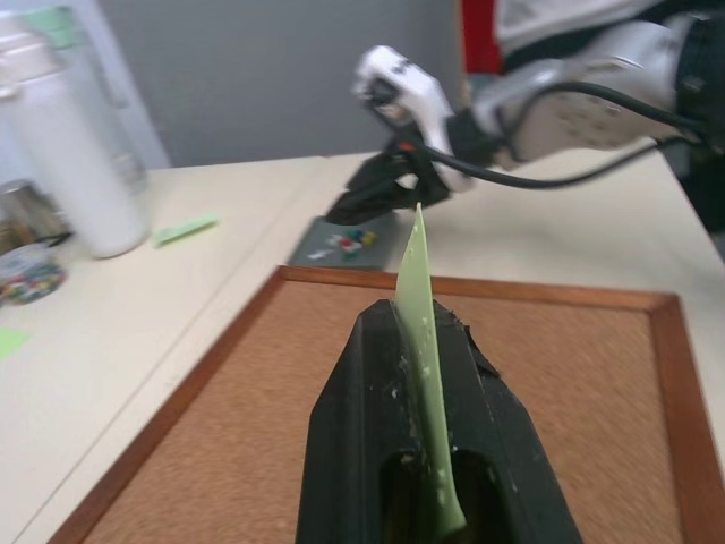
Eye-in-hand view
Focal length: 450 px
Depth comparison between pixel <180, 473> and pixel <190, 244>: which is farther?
pixel <190, 244>
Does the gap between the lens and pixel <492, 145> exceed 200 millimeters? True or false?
true
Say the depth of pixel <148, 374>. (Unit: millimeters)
327
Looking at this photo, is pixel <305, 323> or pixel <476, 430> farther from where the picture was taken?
pixel <305, 323>
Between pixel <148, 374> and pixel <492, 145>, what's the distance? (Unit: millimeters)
298
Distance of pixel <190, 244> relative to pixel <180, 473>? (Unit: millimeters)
308
